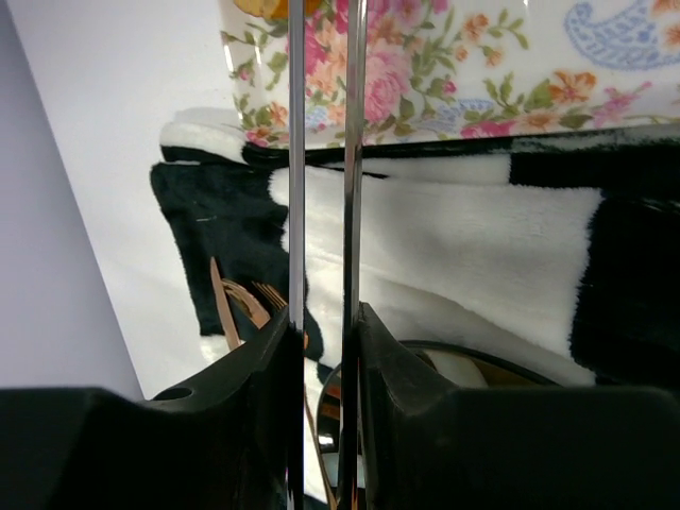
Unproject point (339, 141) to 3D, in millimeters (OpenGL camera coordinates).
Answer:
(-1, 55, -198)

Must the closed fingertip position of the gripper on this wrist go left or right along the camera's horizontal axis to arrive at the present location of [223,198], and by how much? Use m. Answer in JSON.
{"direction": "left", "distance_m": 0.068}

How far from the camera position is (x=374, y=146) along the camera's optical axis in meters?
0.18

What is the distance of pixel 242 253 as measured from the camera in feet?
0.92

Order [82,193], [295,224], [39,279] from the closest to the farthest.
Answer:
[295,224], [82,193], [39,279]

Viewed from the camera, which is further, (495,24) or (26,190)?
(26,190)

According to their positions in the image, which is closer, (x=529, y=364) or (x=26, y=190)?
(x=529, y=364)

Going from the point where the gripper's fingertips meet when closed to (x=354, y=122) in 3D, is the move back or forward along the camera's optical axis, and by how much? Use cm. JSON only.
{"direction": "back", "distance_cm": 2.9}

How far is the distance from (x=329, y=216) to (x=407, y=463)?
0.503 feet

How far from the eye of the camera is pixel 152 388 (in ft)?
1.96

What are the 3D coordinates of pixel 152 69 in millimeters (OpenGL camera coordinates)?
(-140, 139, -307)

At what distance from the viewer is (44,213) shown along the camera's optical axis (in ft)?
1.85

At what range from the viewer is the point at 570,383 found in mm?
143

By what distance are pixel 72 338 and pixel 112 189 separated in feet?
0.97

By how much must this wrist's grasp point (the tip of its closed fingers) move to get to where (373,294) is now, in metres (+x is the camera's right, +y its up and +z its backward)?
(0.021, 0.001, -0.062)

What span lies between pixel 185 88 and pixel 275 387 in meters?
0.25

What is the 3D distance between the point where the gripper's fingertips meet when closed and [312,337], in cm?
12.1

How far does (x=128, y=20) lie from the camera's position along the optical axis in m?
0.31

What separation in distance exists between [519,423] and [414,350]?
152 millimetres

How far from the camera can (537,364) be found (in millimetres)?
150

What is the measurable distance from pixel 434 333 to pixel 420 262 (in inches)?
1.35

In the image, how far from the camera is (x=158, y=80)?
305 millimetres

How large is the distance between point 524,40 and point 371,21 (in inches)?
2.61

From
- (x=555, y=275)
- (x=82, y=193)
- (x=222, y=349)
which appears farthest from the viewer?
(x=82, y=193)

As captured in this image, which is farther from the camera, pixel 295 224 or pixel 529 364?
pixel 529 364

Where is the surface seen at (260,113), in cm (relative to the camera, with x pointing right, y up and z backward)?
(-4.6, 8.2, -23.7)

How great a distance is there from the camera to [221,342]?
1.141ft
